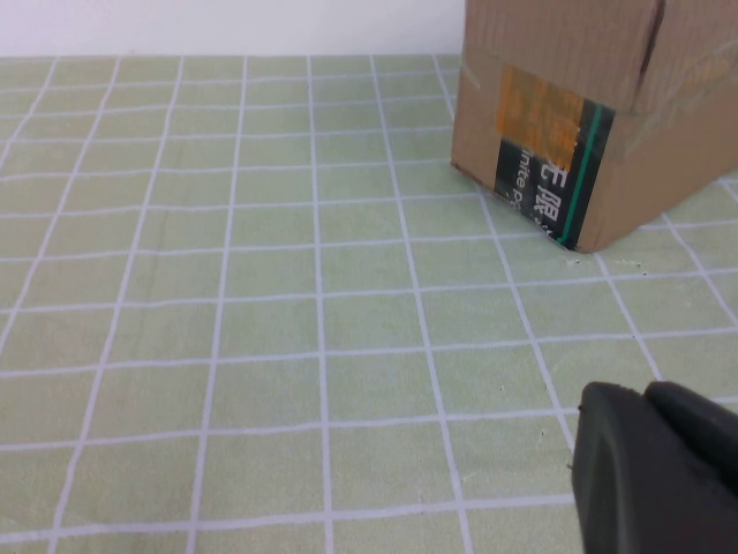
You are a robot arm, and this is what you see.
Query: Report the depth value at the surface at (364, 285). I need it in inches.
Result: 14.1 inches
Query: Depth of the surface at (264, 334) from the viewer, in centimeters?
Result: 33.2 centimeters
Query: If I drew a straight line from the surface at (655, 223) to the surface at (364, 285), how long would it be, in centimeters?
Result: 16.8 centimeters
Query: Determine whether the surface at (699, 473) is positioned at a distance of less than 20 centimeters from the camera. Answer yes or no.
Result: yes
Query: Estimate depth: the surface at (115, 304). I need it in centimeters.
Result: 35.0 centimeters
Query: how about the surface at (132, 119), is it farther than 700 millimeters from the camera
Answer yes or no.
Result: no
